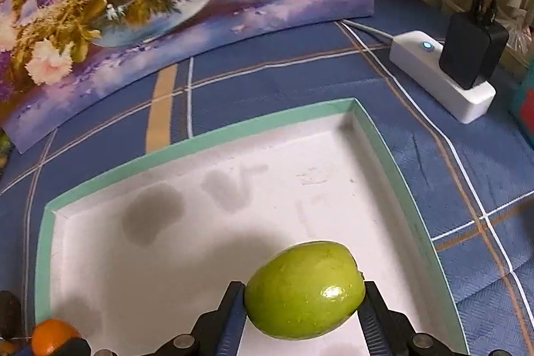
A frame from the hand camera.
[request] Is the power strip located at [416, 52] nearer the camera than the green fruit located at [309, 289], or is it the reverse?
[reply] green fruit
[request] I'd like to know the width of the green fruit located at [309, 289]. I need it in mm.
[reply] 46
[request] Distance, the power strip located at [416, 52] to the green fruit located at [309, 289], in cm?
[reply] 25.5
